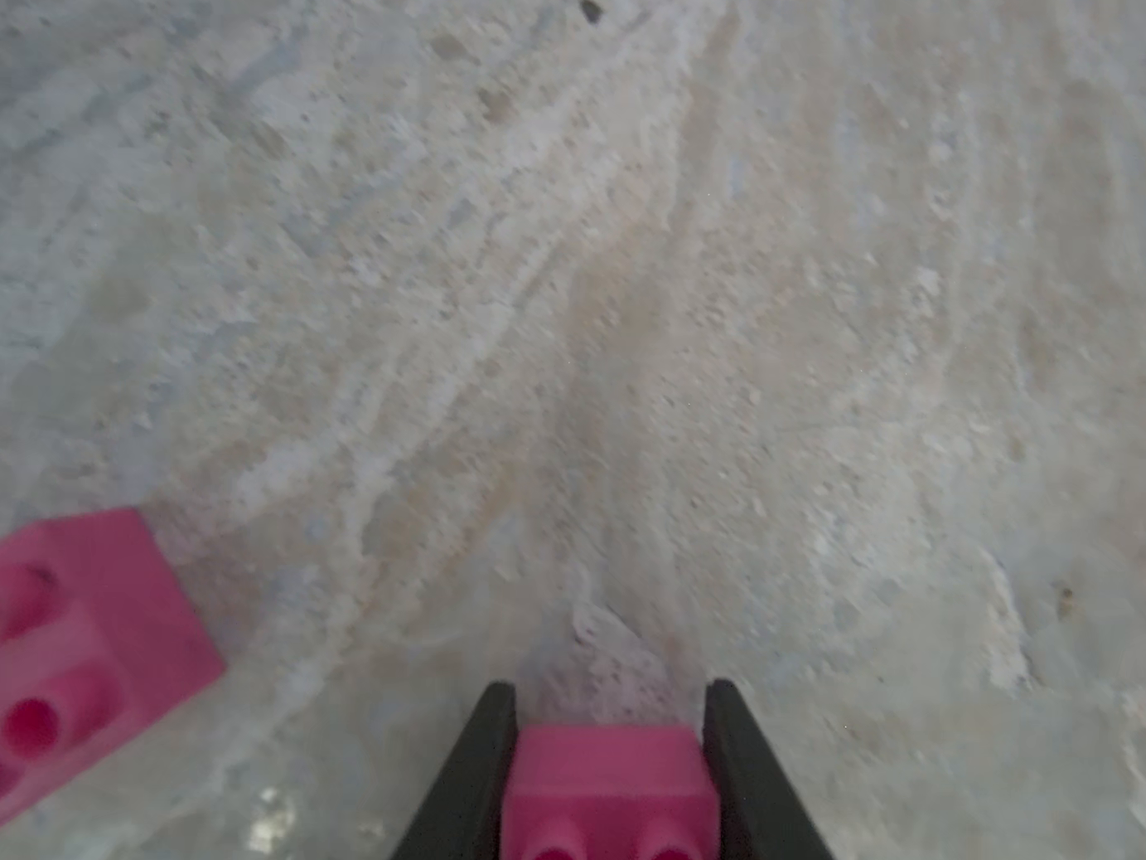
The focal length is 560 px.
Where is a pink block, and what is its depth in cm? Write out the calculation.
Location: (568, 808)
Edge pixels: (503, 801), (718, 801)
Apparent span = 718 - 503 = 215 px
Physical span ≈ 2.8 cm
Distance from the camera = focal length * physical span / apparent span = 560 * 2.8 / 215 = 7.3 cm
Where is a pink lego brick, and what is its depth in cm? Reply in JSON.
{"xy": [33, 660], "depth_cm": 7.7}
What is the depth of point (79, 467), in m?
0.10
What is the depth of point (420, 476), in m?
0.10
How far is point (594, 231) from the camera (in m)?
0.11
